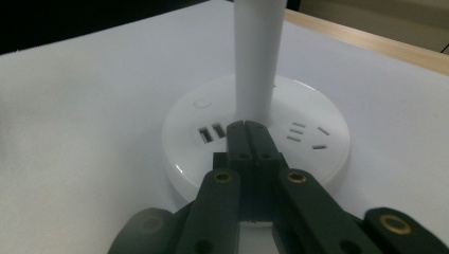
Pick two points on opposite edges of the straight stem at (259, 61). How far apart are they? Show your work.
Physical size ≈ 2.0 cm
Opposite edges: (235, 61), (276, 61)
Size in pixels = 276 - 235 = 41 px
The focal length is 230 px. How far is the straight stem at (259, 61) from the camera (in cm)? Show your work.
Depth = focal length · physical size / size in pixels = 230 · 2.0 / 41 = 11.2 cm
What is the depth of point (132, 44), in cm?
30.9
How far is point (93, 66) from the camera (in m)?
0.27
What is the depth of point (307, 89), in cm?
16.3
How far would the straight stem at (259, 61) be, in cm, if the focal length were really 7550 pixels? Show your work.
Depth = focal length · physical size / size in pixels = 7550 · 2.0 / 41 = 368.3 cm
